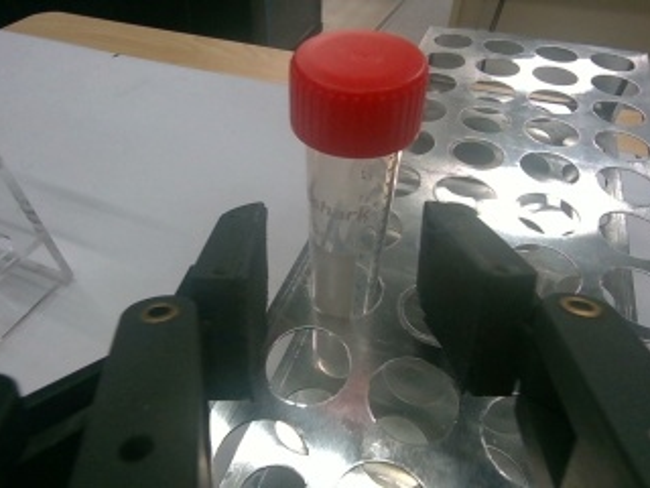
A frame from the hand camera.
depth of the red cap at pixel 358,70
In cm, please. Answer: 6.3 centimetres
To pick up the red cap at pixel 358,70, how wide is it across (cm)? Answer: 2.0 centimetres
